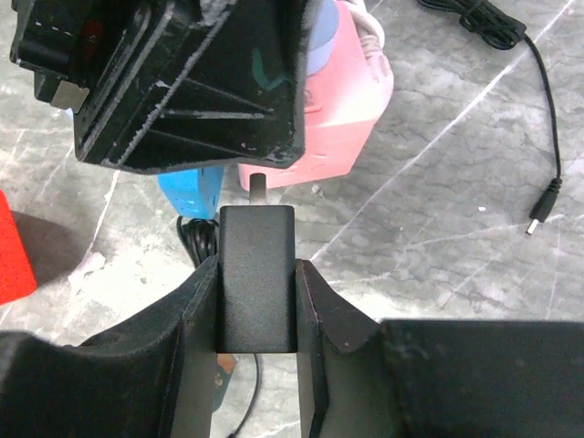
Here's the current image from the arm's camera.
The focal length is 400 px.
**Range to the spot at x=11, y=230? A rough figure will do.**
8in or so.

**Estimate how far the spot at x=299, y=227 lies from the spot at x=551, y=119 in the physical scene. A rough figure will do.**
6in

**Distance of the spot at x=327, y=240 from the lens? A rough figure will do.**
The depth is 9in.

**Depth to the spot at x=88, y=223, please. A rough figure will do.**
Roughly 10in from the viewpoint.

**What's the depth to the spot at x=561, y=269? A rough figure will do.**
Close to 9in.

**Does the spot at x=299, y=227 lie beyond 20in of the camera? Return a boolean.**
false

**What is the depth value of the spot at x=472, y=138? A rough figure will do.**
Looks like 9in.

